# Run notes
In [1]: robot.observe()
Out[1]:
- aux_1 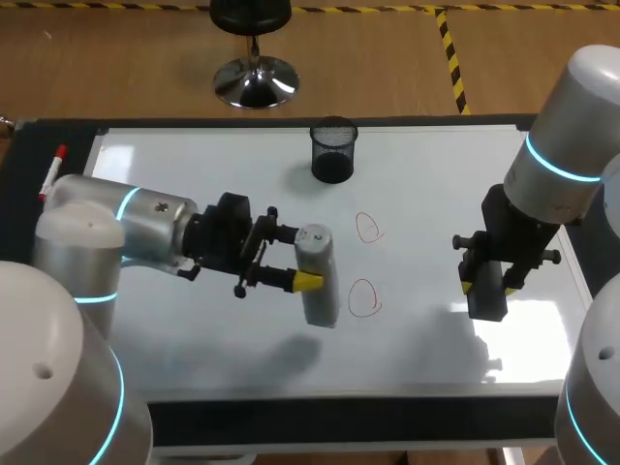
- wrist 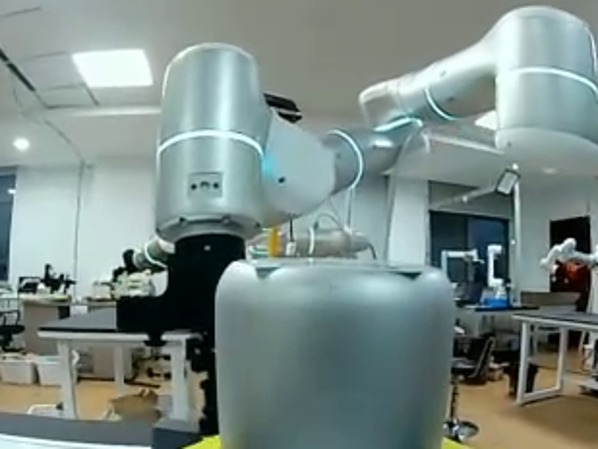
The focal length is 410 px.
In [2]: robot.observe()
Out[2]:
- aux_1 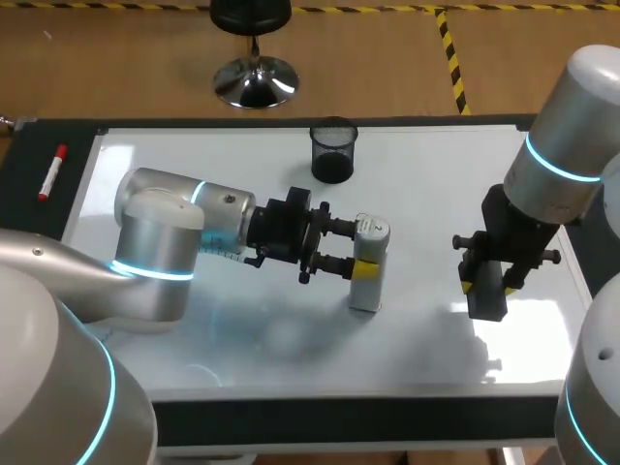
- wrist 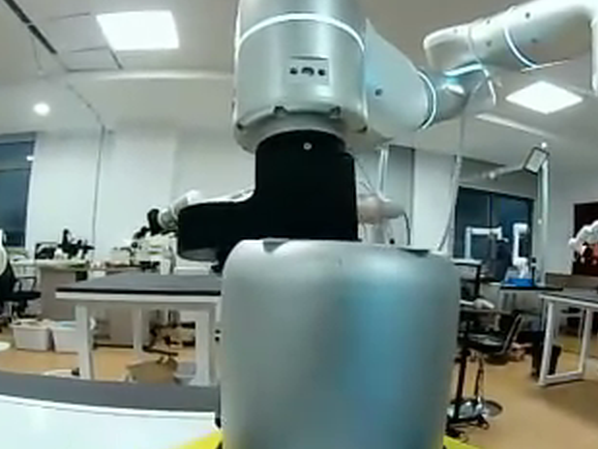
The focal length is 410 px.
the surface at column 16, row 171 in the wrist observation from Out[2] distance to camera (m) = 4.8
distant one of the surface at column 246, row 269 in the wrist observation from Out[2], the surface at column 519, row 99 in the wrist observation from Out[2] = surface at column 519, row 99 in the wrist observation from Out[2]
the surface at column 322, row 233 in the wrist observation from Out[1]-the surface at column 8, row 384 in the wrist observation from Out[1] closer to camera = surface at column 322, row 233 in the wrist observation from Out[1]
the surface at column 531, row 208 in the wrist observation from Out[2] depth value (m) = 5.4
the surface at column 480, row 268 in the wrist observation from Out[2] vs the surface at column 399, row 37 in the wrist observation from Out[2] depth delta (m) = 1.1
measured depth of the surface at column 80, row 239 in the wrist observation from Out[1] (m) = 4.8
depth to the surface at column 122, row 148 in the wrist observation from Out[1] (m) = 4.6
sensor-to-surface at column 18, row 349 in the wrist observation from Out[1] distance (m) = 3.8
